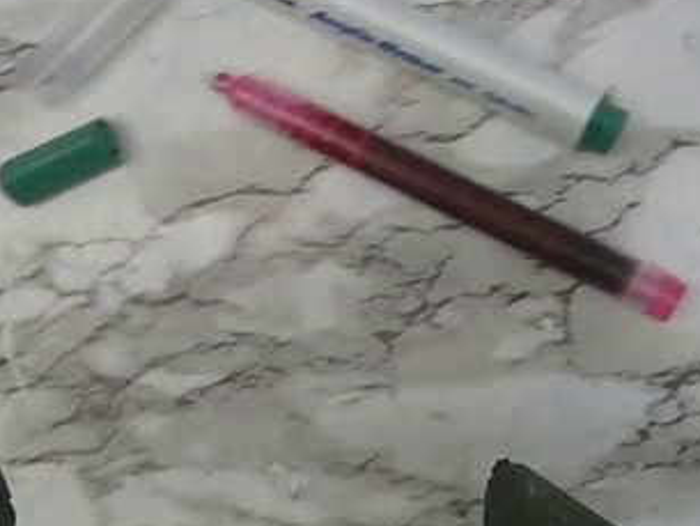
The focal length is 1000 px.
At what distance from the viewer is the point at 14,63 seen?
0.258m

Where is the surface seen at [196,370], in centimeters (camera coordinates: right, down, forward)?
(-3.9, 2.7, 24.7)

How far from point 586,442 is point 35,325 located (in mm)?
142

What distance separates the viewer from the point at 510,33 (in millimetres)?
229

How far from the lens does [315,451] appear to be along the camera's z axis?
0.240m

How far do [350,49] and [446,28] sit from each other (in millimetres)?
23

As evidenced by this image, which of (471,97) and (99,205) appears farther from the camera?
(99,205)

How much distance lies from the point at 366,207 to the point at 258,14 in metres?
0.053

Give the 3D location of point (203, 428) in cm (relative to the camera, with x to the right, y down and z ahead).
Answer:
(-3.7, 4.2, 24.7)

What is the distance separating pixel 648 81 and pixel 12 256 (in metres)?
0.161

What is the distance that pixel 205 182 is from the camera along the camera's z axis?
246 mm

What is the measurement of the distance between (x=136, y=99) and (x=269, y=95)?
3.7 cm

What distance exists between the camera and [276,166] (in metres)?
0.242

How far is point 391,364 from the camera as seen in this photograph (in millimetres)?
236

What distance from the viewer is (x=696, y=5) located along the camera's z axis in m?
0.221

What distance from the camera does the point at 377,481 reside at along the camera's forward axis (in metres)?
0.237

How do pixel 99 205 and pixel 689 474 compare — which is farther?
pixel 99 205

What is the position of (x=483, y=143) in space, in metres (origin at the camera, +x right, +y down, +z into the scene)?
(0.029, -0.026, 0.231)

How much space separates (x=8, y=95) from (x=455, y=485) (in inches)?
5.94

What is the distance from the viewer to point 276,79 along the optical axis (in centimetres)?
24.1
